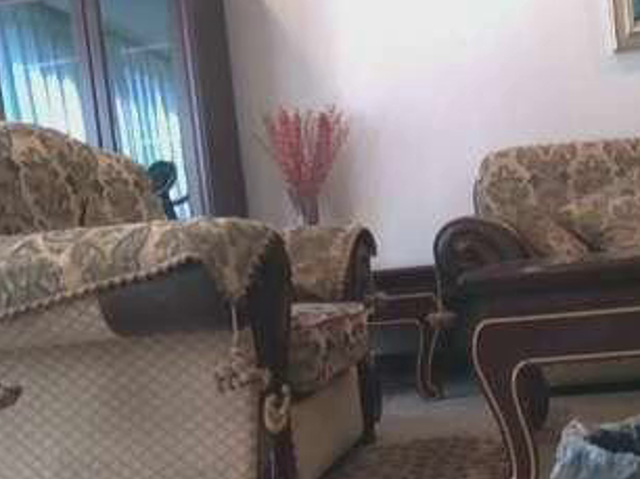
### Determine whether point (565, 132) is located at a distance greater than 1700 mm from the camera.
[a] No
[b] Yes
[b] Yes

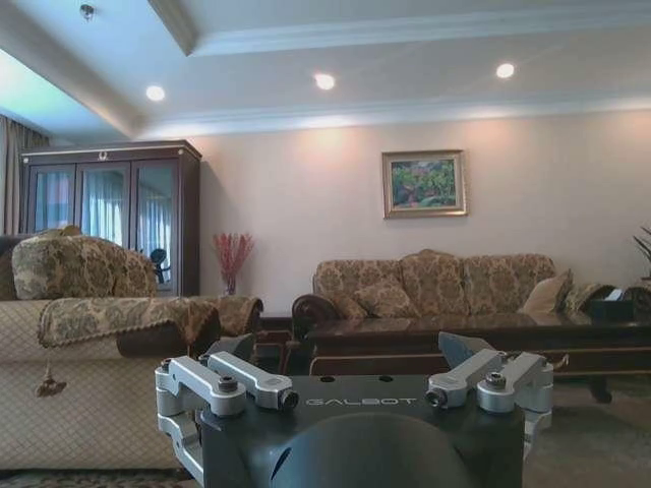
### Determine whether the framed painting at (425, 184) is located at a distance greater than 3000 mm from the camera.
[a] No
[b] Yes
[b] Yes

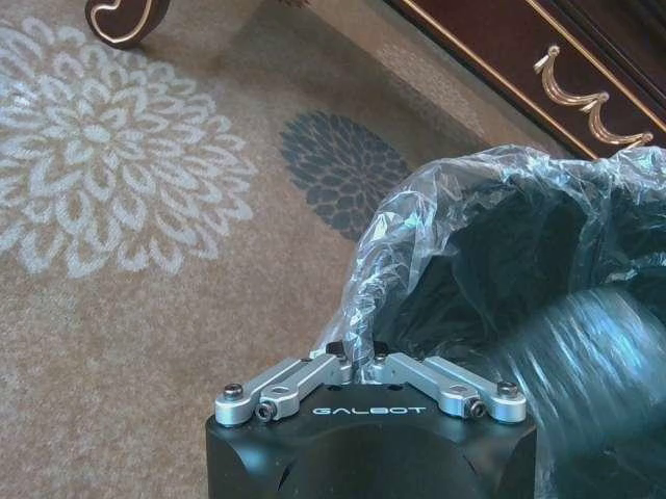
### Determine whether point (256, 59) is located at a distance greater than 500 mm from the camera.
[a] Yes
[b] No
[a] Yes

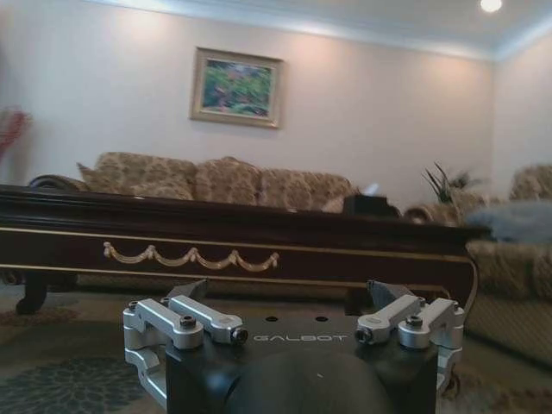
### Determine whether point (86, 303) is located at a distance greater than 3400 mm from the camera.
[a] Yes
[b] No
[b] No

